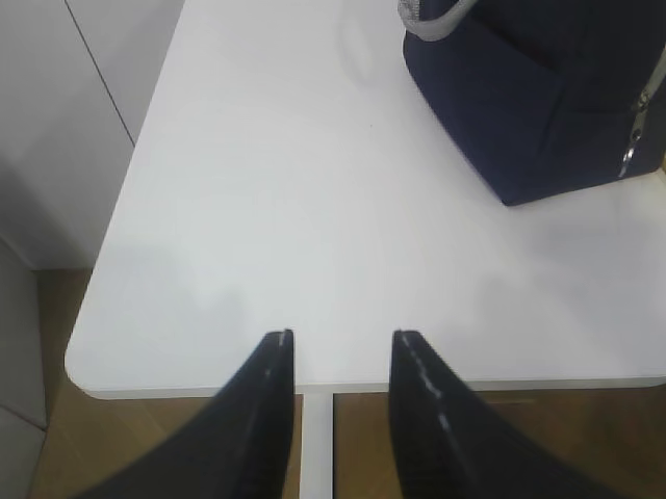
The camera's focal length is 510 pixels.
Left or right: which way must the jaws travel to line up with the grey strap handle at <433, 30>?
right
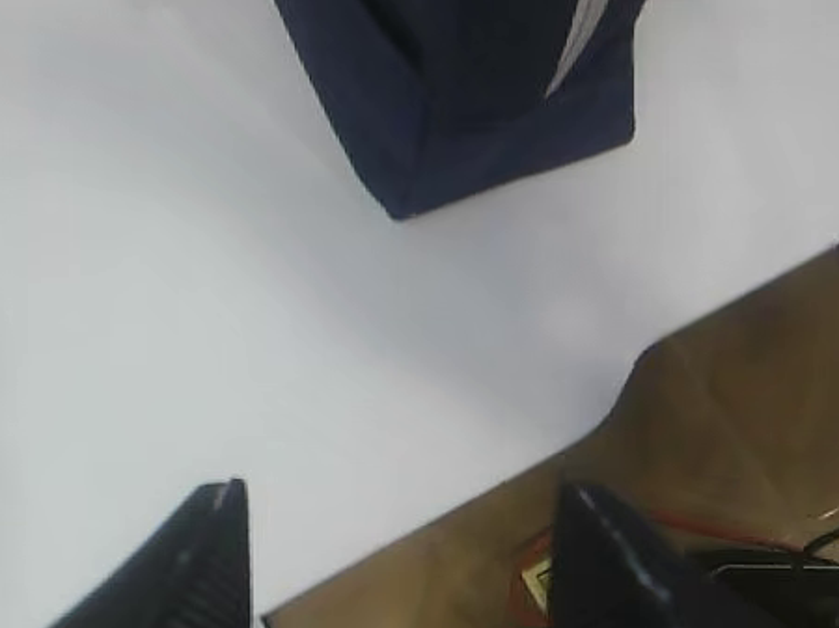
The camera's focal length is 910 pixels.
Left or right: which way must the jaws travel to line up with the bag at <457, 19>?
right
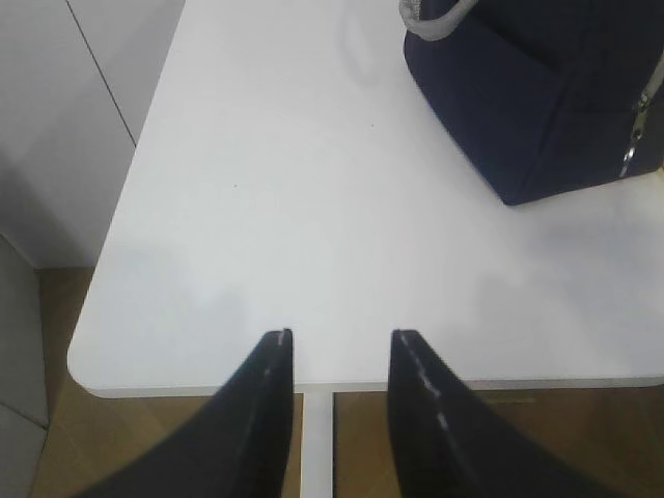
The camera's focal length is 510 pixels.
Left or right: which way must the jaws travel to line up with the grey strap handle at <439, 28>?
right
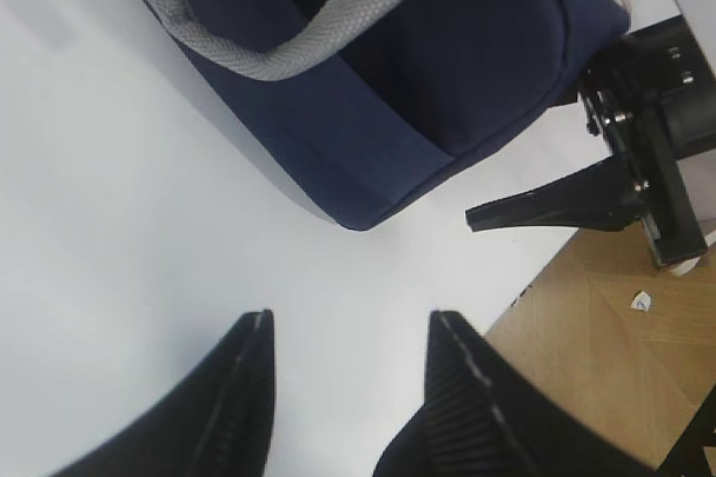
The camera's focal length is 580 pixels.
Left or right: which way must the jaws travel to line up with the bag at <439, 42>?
right
